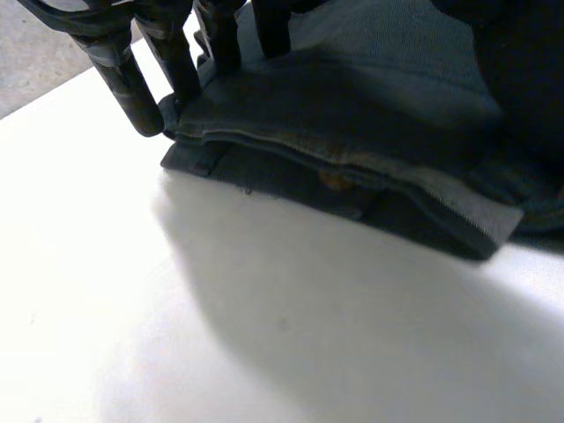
- I want to know how far the surface at (49, 75) is from the camera.
- 52.9 centimeters
